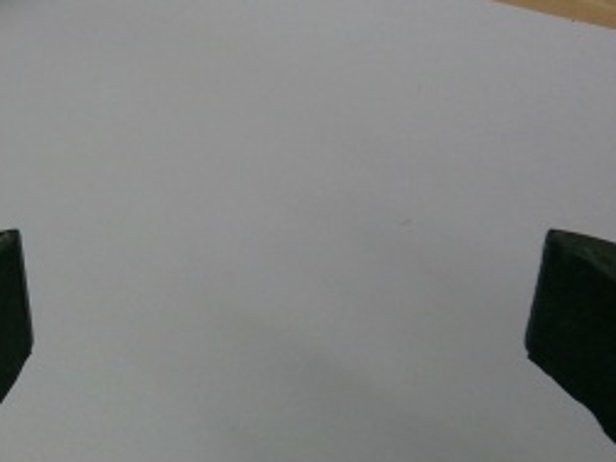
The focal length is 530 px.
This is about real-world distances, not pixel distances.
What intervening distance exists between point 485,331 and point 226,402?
10.2 centimetres

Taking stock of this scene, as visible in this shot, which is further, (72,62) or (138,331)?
(72,62)

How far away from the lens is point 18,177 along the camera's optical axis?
10.29 inches

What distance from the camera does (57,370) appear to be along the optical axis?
0.637ft

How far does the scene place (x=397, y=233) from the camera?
0.25 meters

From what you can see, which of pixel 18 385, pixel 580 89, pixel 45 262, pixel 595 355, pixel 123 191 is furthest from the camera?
pixel 580 89

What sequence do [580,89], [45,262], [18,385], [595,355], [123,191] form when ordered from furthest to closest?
1. [580,89]
2. [123,191]
3. [45,262]
4. [18,385]
5. [595,355]

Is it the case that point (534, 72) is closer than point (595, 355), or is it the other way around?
point (595, 355)

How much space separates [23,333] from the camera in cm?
8.2

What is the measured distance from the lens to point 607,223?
0.837ft

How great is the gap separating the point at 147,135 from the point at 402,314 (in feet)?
0.54

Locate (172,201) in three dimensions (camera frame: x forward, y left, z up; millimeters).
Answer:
(254, 67, 14)

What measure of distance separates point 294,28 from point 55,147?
0.18m

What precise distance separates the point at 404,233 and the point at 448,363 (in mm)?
63

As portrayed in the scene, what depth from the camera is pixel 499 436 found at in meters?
0.19

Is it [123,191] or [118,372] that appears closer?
[118,372]

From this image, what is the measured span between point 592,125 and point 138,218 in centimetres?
24.1

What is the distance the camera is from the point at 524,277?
234mm

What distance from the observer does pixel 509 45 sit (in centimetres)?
35.1

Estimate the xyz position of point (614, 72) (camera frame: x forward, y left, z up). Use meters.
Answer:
(0.334, -0.176, 0.093)

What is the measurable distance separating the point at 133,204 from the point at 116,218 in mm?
12

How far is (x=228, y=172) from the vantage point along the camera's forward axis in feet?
0.88

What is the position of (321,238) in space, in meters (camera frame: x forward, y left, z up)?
(0.243, -0.005, -0.003)
